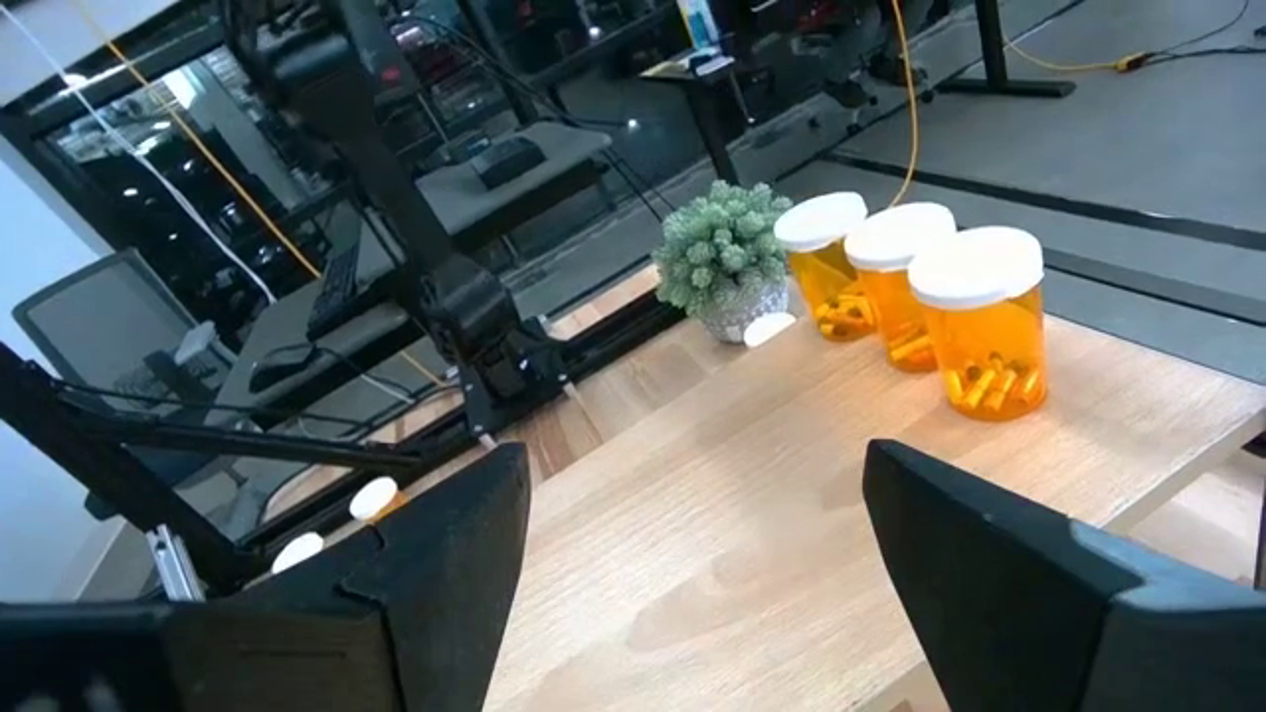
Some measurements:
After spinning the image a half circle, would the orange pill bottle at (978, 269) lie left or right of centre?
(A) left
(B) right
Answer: (A) left
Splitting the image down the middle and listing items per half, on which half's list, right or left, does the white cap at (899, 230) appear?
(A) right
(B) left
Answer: (A) right
